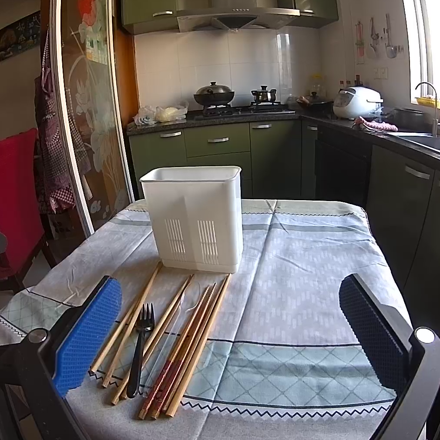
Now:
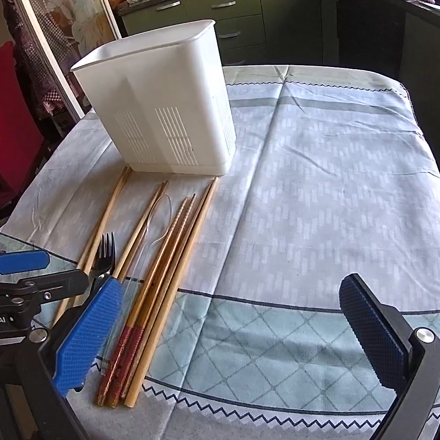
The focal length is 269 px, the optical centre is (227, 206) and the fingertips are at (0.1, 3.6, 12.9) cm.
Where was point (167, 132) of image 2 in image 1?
[202, 238]
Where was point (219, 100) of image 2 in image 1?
[238, 221]
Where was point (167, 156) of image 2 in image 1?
[196, 256]
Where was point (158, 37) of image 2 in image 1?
[201, 172]
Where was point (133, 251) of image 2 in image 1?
[170, 316]
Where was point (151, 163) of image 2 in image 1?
[181, 261]
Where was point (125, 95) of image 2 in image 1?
[179, 208]
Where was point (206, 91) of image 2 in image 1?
[234, 214]
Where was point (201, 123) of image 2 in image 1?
[227, 235]
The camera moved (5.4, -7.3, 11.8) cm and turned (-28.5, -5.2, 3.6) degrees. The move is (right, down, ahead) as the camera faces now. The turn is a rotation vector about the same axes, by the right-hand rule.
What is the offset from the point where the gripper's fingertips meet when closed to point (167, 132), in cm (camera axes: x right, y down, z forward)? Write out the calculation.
In image 1: (202, 238)
Lens distortion: small
Without the rotation = (202, 238) rotated by (28.5, 5.2, -3.6) degrees = (224, 100)
Shift in x = 224 − 167 = 57 px
Pixels from centre = 224 − 227 = -3 px
Depth = (focal length × move right − pixels from centre × move ahead) ÷ shift = (269 × 5.4 − (-3) × 11.8) ÷ 57 = (1452.6 − (-35.4)) ÷ 57 = 1488 ÷ 57 = 26.1 cm
Right of the camera ≈ -6.0 cm
Down from the camera ≈ -7.5 cm
From the fingertips = (right, down, depth) − fingertips = (-6.0, -7.5, 26.1) − (0.1, 3.6, 12.9) = (-6.1, -11.1, 13.2) cm
Between the fingers? no
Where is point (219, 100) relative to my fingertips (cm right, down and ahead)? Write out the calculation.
In image 1: (238, 221)
Lens distortion: small
Without the rotation = (238, 221) rotated by (28.5, 5.2, -3.6) degrees = (262, 77)
Shift in x = 262 − 219 = 43 px
Pixels from centre = 262 − 227 = 35 px
Depth = (focal length × move right − pixels from centre × move ahead) ÷ shift = (269 × 5.4 − 35 × 11.8) ÷ 43 = (1452.6 − 413) ÷ 43 = 1039.6 ÷ 43 = 24.2 cm
Right of the camera ≈ -0.7 cm
Down from the camera ≈ -10.1 cm
From the fingertips = (right, down, depth) − fingertips = (-0.7, -10.1, 24.2) − (0.1, 3.6, 12.9) = (-0.8, -13.7, 11.3) cm
Between the fingers? no
